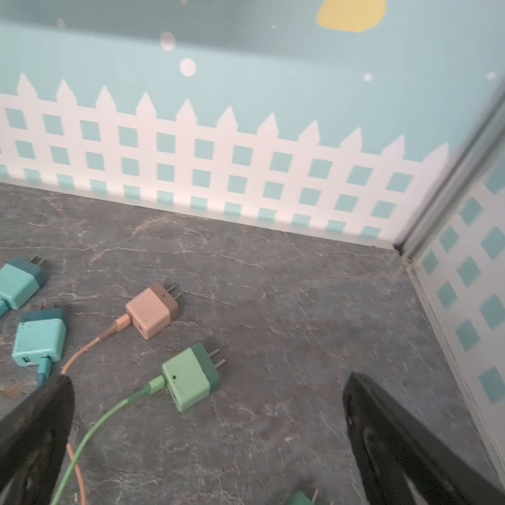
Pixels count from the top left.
What advance is still needed to bring the fingertips level with the teal plug at 15,284?
(A) 8 inches (B) 4 inches (C) 1 inch (D) 2 inches
(A)
Sideways move to line up with the teal plug at 15,284, please.
(A) 8 inches right (B) 8 inches left
(B)
